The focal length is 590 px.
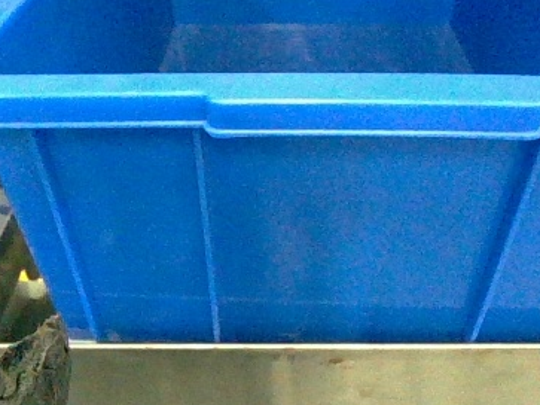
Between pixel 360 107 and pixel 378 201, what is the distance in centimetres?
5.7

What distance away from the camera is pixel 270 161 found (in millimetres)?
235

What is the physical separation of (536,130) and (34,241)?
0.215 m

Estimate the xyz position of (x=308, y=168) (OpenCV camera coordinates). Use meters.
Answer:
(0.015, -0.013, 0.237)

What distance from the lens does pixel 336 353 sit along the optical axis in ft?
0.937

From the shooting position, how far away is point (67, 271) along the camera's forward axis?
0.922ft

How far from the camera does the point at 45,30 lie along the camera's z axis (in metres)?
0.304

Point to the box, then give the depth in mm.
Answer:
(319, 103), 204 mm

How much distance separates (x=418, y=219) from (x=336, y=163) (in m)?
0.049

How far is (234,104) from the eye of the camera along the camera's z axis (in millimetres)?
206

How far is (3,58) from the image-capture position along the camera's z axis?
0.261 metres

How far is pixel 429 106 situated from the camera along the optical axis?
0.205m

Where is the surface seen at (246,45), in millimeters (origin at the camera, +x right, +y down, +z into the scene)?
(-25, -165, 628)

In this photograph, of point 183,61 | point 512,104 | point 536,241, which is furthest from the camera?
point 183,61

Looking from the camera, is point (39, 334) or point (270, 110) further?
point (270, 110)

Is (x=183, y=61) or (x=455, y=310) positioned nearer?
(x=455, y=310)

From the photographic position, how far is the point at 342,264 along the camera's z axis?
277 mm

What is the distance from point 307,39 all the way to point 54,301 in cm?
43.7
